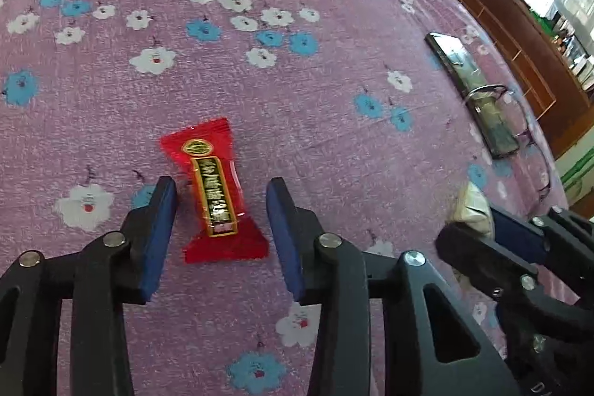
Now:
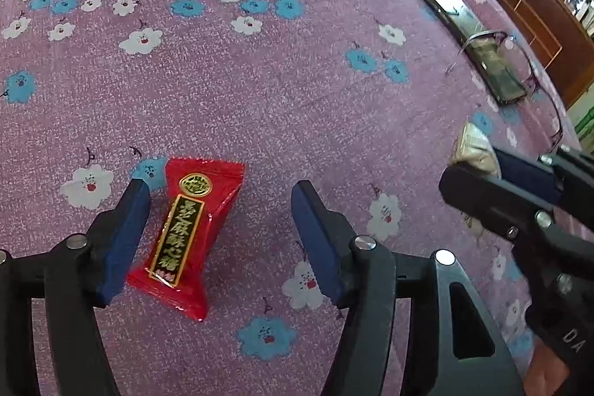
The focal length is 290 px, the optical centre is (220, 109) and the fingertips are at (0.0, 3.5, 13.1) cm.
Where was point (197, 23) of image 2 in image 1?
[211, 49]
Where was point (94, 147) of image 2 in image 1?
[94, 165]
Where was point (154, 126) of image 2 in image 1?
[160, 152]
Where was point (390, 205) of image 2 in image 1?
[385, 252]
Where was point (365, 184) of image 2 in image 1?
[363, 230]
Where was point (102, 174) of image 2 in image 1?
[101, 195]
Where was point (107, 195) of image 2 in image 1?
[105, 219]
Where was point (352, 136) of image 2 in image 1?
[355, 181]
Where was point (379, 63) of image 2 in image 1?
[385, 110]
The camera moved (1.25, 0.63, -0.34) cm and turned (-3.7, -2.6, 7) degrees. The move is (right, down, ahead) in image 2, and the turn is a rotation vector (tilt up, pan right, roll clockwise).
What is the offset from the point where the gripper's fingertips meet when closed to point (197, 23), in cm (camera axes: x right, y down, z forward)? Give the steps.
Match in image 1: (211, 49)
Lens distortion: small
Corrected for the turn = (211, 49) rotated by (3.7, 2.6, -7) degrees = (216, 30)
Shift in x = 216 - 197 = 19 px
Pixels from centre = 216 - 220 = -4 px
Depth = (focal length * move right - pixels from centre * move ahead) / shift = (290 * 1.25 - (-4) * (-0.34)) / 19 = (362.5 - 1.36) / 19 = 361.14 / 19 = 19.0 cm
Right of the camera ≈ -1.5 cm
Down from the camera ≈ -5.8 cm
Offset = (right, down, depth) - fingertips = (-1.5, -5.8, 19.0) - (0.0, 3.5, 13.1) = (-1.5, -9.3, 5.9) cm
Would the fingertips close on that exact spot? no
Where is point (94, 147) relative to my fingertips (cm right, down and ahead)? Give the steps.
Match in image 1: (94, 165)
Lens distortion: small
Corrected for the turn = (94, 165) rotated by (3.7, 2.6, -7) degrees = (117, 159)
Shift in x = 117 - 94 = 23 px
Pixels from centre = 117 - 220 = -103 px
Depth = (focal length * move right - pixels from centre * move ahead) / shift = (290 * 1.25 - (-103) * (-0.34)) / 23 = (362.5 - 35.02) / 23 = 327.48 / 23 = 14.2 cm
Right of the camera ≈ -6.6 cm
Down from the camera ≈ 2.0 cm
Offset = (right, down, depth) - fingertips = (-6.6, 2.0, 14.2) - (0.0, 3.5, 13.1) = (-6.6, -1.5, 1.1) cm
Would the fingertips close on that exact spot? no
